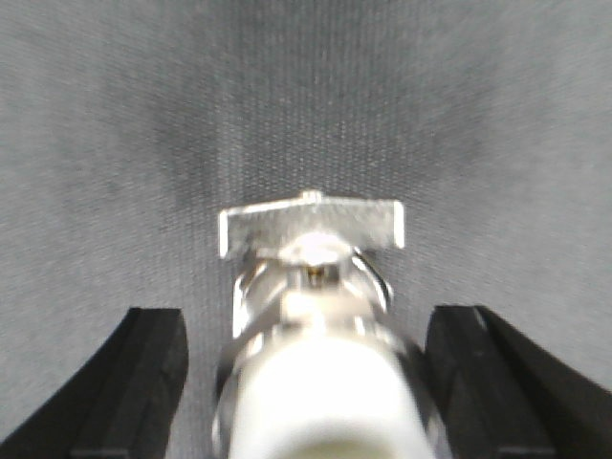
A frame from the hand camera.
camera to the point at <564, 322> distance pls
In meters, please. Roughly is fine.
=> 0.19 m
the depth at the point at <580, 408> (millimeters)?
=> 69 mm
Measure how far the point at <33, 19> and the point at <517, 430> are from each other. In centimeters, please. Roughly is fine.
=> 17 cm
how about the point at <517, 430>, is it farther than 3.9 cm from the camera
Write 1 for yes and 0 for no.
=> 1
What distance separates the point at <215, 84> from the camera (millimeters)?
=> 156 mm
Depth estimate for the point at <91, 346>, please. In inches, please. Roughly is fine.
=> 7 in
